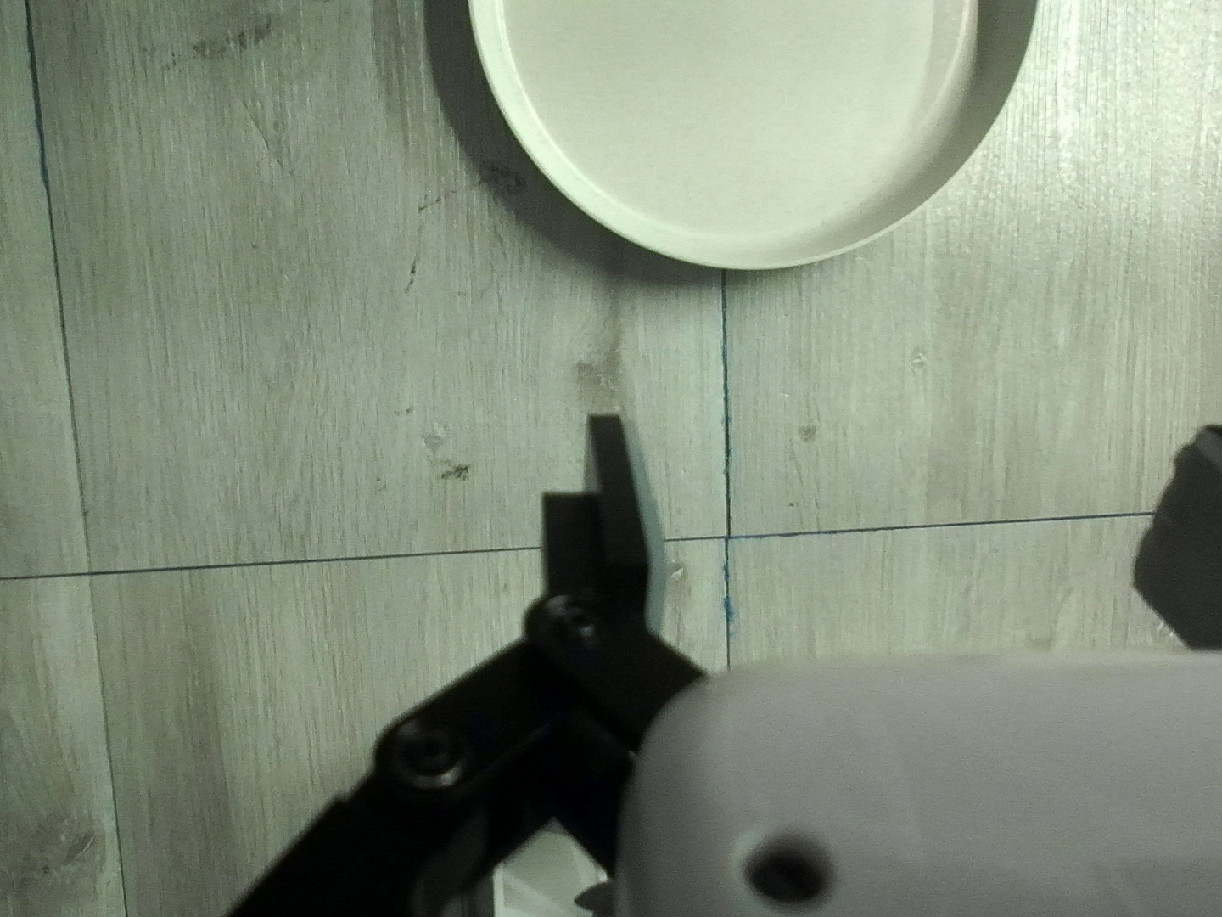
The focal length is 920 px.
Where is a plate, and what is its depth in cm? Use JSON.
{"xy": [747, 126], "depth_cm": 42.2}
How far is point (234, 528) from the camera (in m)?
0.437
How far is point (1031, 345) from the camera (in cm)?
44.4
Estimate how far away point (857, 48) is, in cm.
42.0
